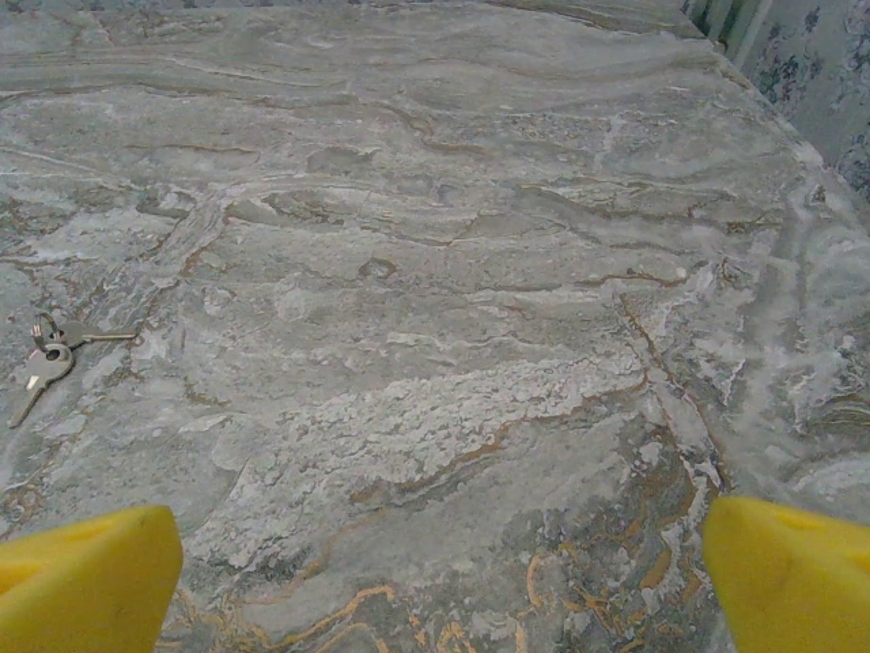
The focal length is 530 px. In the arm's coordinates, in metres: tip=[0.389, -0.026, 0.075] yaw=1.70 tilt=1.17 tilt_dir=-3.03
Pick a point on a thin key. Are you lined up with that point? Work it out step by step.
Thin key: pixel (46, 366)
Spot straight below the gripper: (436, 609)
Error right in the picture ~ -0.135 m
Error up in the picture ~ 0.073 m
Picture right, in the arm's axes = (cos(yaw), sin(yaw)) = (cos(1.70), sin(1.70)) = (-0.129, 0.992)
Picture up, in the arm's axes = (-sin(yaw), cos(yaw)) = (-0.992, -0.129)
Move = error right * picture right + error up * picture up = -0.135 * (-0.129, 0.992) + 0.073 * (-0.992, -0.129) = (-0.055, -0.143) m
Goal = tip + move = (0.389, -0.026) + (-0.055, -0.143) = (0.334, -0.169) m
Length of the move = sqrt((-0.055)**2 + (-0.143)**2) = 0.153 m
Lined up (within 0.02 m)? 0.153 >= 0.02, so no
